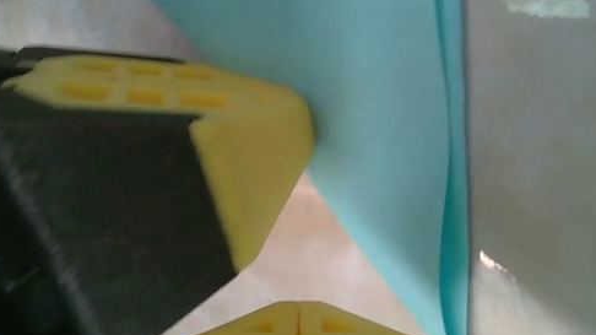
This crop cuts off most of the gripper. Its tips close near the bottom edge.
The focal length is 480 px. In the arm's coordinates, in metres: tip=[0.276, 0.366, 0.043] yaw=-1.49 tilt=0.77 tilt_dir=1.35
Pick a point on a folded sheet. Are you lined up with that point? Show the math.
Folded sheet: pixel (372, 87)
Where the gripper would land if it went straight down: (393, 262)
Offset right in the picture ≈ -0.007 m
Offset up in the picture ≈ 0.042 m
Picture right, in the arm's axes = (cos(yaw), sin(yaw)) = (cos(-1.49), sin(-1.49)) = (0.081, -0.997)
Picture up, in the arm's axes = (-sin(yaw), cos(yaw)) = (0.997, 0.081)
Move = offset right × picture right + offset up × picture up = -0.007 × (0.081, -0.997) + 0.042 × (0.997, 0.081) = (0.041, 0.010) m
Goal = tip + move = (0.276, 0.366) + (0.041, 0.010) = (0.317, 0.376) m
Length of the move = √(0.041² + 0.010²) = 0.042 m
Lined up (within 0.02 m)? 0.042 ≥ 0.02, so no
